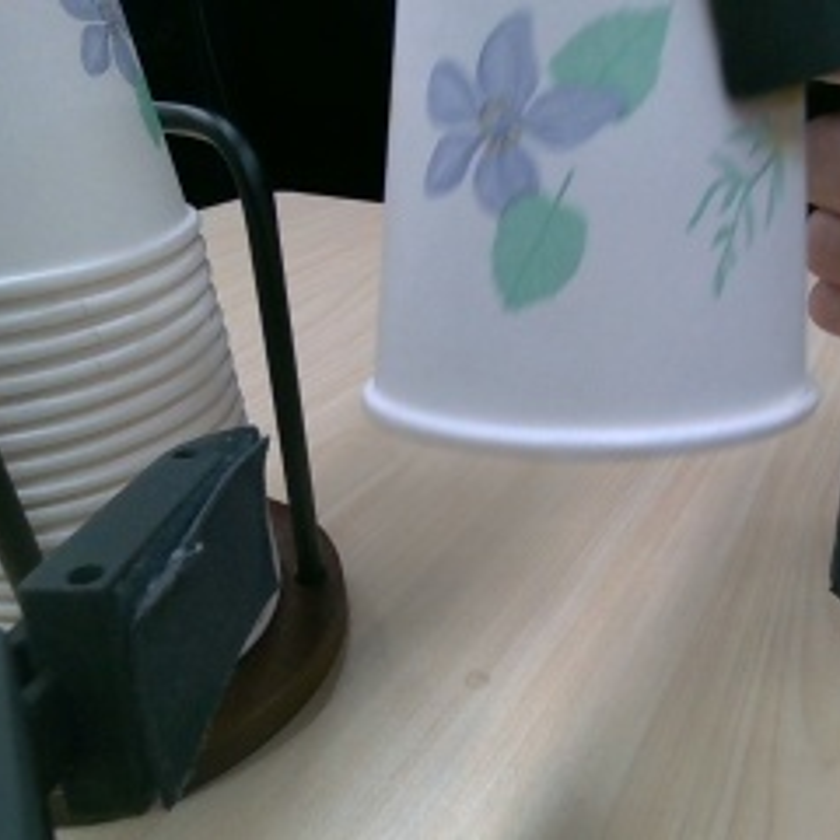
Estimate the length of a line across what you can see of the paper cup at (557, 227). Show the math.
Actual span ≈ 5.6 cm
Endpoints: (386, 227), (803, 227)
Span in the image = 803 - 386 = 417 px
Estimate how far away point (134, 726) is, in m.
0.065
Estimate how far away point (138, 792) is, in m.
0.066
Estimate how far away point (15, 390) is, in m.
0.128
